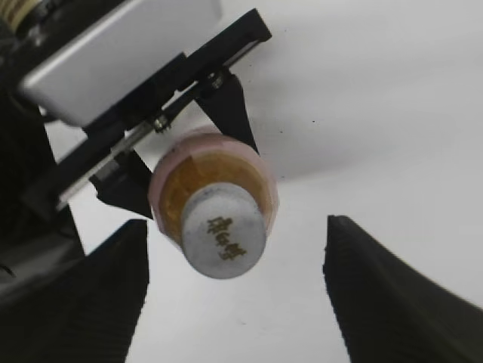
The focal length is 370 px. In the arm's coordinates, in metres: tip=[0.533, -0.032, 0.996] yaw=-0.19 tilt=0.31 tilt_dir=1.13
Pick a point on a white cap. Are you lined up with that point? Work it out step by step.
White cap: pixel (223, 236)
Spot straight below the gripper: (239, 245)
Error right in the picture ≈ -0.005 m
Error up in the picture ≈ 0.005 m
Picture right, in the arm's axes = (cos(yaw), sin(yaw)) = (cos(-0.19), sin(-0.19)) = (0.982, -0.189)
Picture up, in the arm's axes = (-sin(yaw), cos(yaw)) = (0.189, 0.982)
Move = error right × picture right + error up × picture up = -0.005 × (0.982, -0.189) + 0.005 × (0.189, 0.982) = (-0.004, 0.006) m
Target = tip + move = (0.533, -0.032) + (-0.004, 0.006) = (0.529, -0.026) m
Length of the move = √((-0.004)² + 0.006²) = 0.007 m
Lined up (within 0.02 m)? 0.007 < 0.02, so yes
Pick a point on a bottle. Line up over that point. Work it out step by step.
Bottle: pixel (213, 197)
Spot straight below the gripper: (239, 245)
Error right in the picture ≈ -0.008 m
Error up in the picture ≈ 0.018 m
Picture right, in the arm's axes = (cos(yaw), sin(yaw)) = (cos(-0.19), sin(-0.19)) = (0.982, -0.189)
Picture up, in the arm's axes = (-sin(yaw), cos(yaw)) = (0.189, 0.982)
Move = error right × picture right + error up × picture up = -0.008 × (0.982, -0.189) + 0.018 × (0.189, 0.982) = (-0.004, 0.019) m
Target = tip + move = (0.533, -0.032) + (-0.004, 0.019) = (0.529, -0.013) m
Length of the move = √((-0.004)² + 0.019²) = 0.019 m
Lined up before the move (within 0.02 m)? 0.019 < 0.02, so yes
